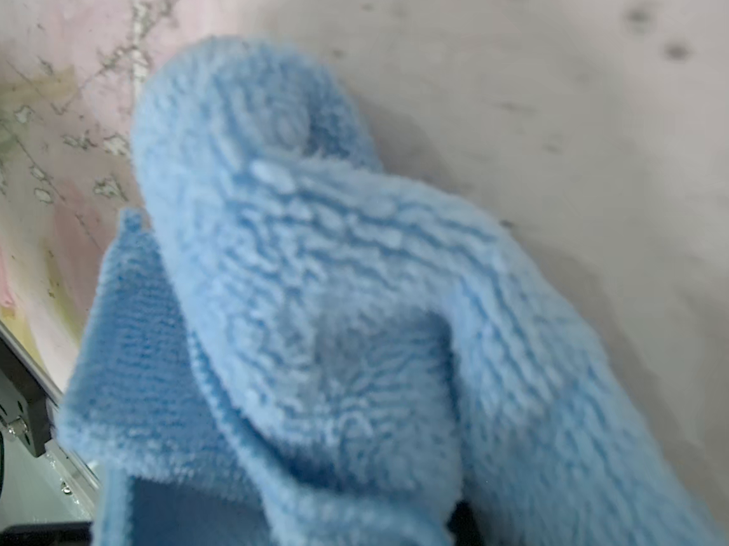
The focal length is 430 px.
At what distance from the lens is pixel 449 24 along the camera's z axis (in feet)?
0.217

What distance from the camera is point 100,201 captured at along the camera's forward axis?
0.500ft

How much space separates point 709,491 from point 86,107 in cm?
17.8

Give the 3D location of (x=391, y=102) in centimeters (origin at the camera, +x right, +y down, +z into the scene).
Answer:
(0.5, -2.9, 7.7)

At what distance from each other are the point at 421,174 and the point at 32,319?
0.813 feet

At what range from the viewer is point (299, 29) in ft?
0.270

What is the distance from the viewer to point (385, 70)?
0.075 meters

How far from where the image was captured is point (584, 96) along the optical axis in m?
0.059

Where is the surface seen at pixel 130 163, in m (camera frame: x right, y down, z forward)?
(-0.070, -0.031, 0.133)

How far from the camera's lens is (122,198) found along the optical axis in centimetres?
14.3

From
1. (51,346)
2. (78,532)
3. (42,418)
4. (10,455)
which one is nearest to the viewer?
(78,532)

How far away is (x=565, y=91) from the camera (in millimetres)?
60

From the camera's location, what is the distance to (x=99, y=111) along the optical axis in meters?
0.132

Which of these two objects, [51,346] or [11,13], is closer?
[11,13]

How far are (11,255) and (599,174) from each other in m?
0.262

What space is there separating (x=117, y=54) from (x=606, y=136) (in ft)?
0.402

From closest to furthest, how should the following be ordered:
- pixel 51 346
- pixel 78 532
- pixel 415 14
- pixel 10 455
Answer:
pixel 415 14 → pixel 78 532 → pixel 51 346 → pixel 10 455

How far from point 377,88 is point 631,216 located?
4.7 cm

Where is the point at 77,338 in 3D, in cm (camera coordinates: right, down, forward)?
(-13.4, 2.8, 21.3)

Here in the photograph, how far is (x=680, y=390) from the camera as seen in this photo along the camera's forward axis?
0.067 meters

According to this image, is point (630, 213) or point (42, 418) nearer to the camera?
point (630, 213)

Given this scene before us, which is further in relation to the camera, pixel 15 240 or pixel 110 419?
pixel 15 240

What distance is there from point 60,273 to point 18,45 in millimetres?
89
